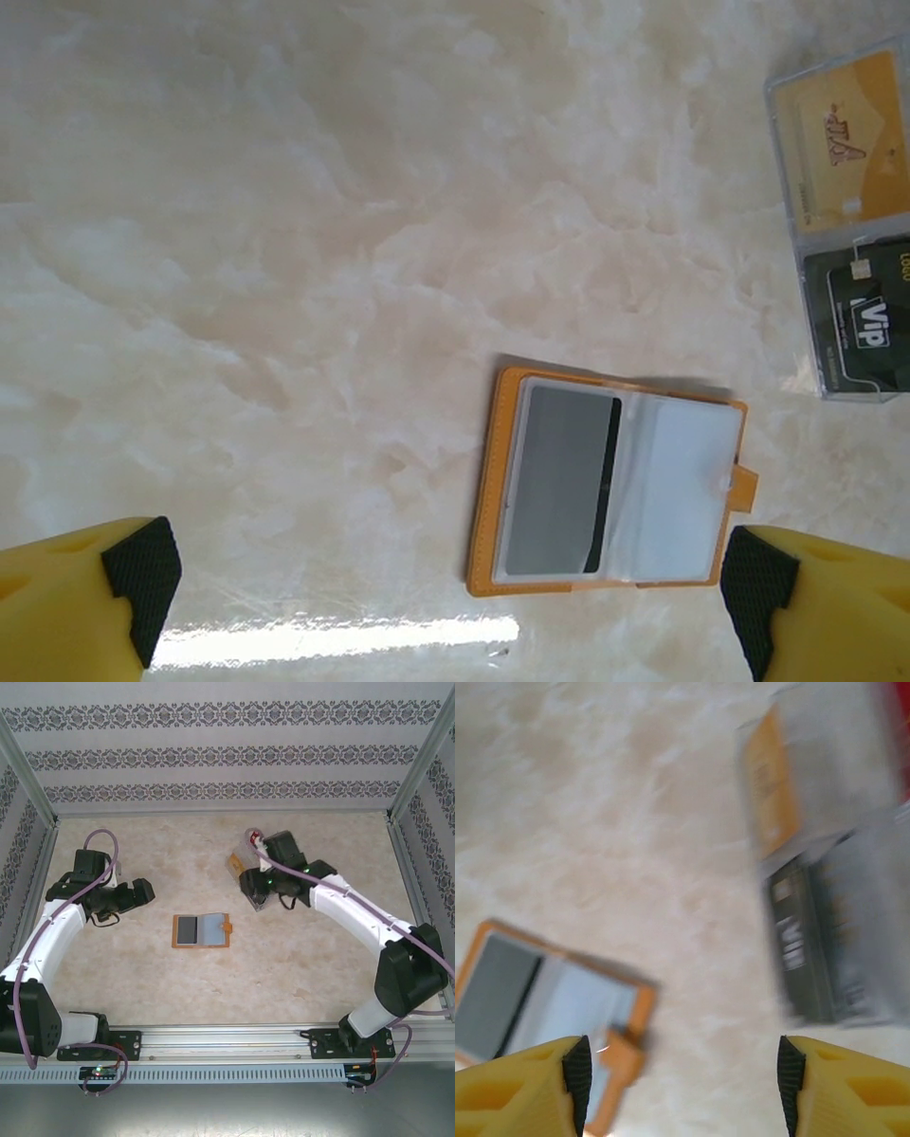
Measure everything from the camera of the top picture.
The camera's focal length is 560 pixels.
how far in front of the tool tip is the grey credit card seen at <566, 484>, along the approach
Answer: 13.6cm.
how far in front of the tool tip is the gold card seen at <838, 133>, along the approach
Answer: 26.0cm.
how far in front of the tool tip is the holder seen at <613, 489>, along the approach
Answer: 14.5cm.
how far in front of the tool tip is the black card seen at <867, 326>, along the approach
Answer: 23.0cm.
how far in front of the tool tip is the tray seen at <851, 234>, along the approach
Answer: 24.6cm.
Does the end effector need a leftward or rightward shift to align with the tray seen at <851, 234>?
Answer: Right.
